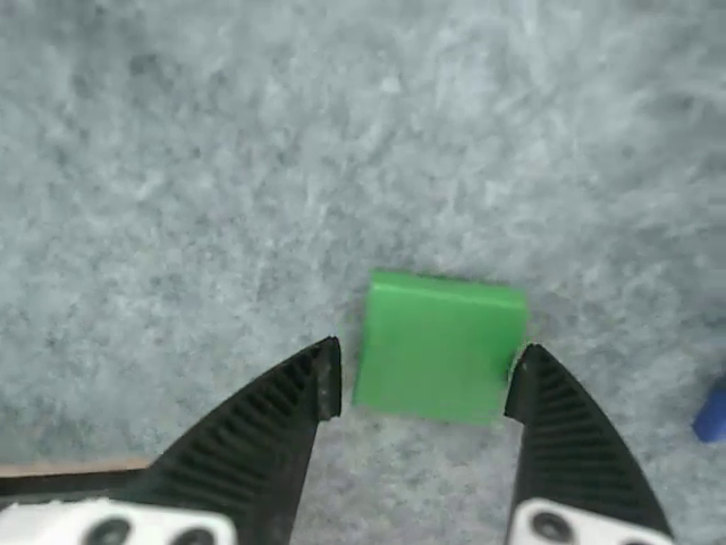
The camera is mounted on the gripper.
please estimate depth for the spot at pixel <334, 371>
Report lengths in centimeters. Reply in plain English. Relative to the camera, the spot at pixel <334, 371> sits at a depth of 12 centimetres.
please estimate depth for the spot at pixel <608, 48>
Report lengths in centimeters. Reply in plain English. Relative to the camera, the spot at pixel <608, 48> sits at a depth of 10 centimetres.
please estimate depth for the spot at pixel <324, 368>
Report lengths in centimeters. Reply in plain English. Relative to the camera, the spot at pixel <324, 368> sits at a depth of 11 centimetres.
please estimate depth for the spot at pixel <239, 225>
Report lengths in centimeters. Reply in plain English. Relative to the camera, the spot at pixel <239, 225> sits at a depth of 12 centimetres.
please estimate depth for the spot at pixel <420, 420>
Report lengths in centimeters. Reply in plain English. Relative to the camera, the spot at pixel <420, 420> sits at a depth of 14 centimetres.
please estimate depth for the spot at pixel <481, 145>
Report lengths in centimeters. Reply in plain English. Relative to the camera, the spot at pixel <481, 145> sits at a depth of 11 centimetres.
